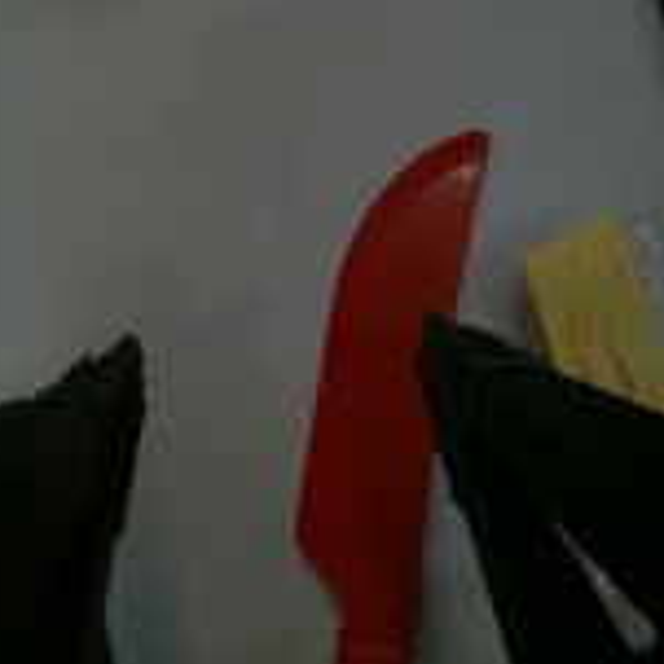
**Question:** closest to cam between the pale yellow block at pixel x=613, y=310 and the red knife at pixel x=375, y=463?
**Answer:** pale yellow block

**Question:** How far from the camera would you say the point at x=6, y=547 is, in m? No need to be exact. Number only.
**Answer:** 0.08

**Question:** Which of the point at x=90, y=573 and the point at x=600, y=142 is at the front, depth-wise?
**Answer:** point at x=90, y=573

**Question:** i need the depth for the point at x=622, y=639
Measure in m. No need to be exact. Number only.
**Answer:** 0.11

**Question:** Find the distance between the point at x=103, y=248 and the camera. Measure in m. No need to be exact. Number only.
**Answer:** 0.26

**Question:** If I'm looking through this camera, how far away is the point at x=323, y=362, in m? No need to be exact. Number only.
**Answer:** 0.23

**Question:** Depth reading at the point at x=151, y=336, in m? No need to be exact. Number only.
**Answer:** 0.25

